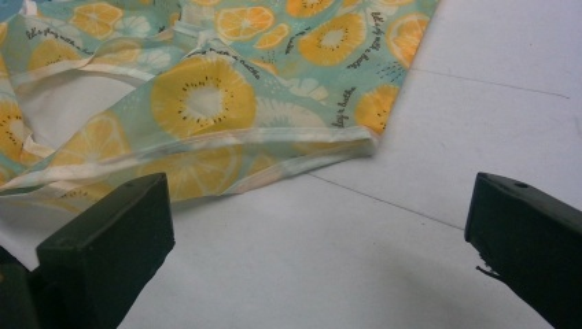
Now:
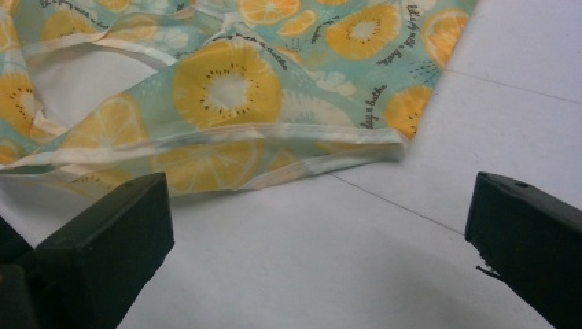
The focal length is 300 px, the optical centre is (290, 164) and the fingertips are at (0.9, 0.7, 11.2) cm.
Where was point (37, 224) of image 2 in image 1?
[29, 244]
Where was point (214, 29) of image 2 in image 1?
[192, 47]
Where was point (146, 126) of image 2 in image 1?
[128, 139]
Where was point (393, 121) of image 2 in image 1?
[362, 119]
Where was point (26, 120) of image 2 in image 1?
[16, 146]
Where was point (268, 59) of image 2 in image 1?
[241, 70]
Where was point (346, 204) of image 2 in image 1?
[324, 201]
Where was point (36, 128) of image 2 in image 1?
[26, 152]
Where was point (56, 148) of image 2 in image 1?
[45, 167]
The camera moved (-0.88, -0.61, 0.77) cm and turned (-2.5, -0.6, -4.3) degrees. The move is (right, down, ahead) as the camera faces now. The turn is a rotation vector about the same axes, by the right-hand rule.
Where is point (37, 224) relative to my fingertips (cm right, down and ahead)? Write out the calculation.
Same point in image 1: (29, 244)
Lens distortion: small
Without the rotation = (29, 244) rotated by (2.5, 0.6, 4.3) degrees = (32, 210)
Disparity in y = 210 - 224 = -14 px
Pixels from centre = 210 - 164 = 46 px
Depth = (focal length * move down - pixels from centre * move ahead) / disparity = (300 * (-0.61) - 46 * 0.77) / (-14) = (-183 - 35.42) / (-14) = -218.42 / (-14) = 15.6 cm
Right of the camera ~ -13.3 cm
Down from the camera ~ 3.2 cm
Offset = (right, down, depth) - fingertips = (-13.3, 3.2, 15.6) - (0.9, 0.7, 11.2) = (-14.2, 2.5, 4.4) cm
Would the fingertips close on that exact spot? no
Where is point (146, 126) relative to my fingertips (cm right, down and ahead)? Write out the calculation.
Same point in image 1: (128, 139)
Lens distortion: small
Without the rotation = (128, 139) rotated by (2.5, 0.6, 4.3) degrees = (134, 114)
Disparity in x = 134 - 146 = -12 px
Pixels from centre = 134 - 290 = -156 px
Depth = (focal length * move right - pixels from centre * move ahead) / disparity = (300 * (-0.88) - (-156) * 0.77) / (-12) = (-264 - (-120.12)) / (-12) = -143.88 / (-12) = 12.0 cm
Right of the camera = (x - centre x) * depth / focal length = (146 - 290) * 12.0 / 300 = -5.8 cm
Down from the camera = (y - centre y) * depth / focal length = (126 - 164) * 12.0 / 300 = -1.5 cm
Offset = (right, down, depth) - fingertips = (-5.8, -1.5, 12.0) - (0.9, 0.7, 11.2) = (-6.7, -2.2, 0.8) cm
Would the fingertips close on that exact spot? no
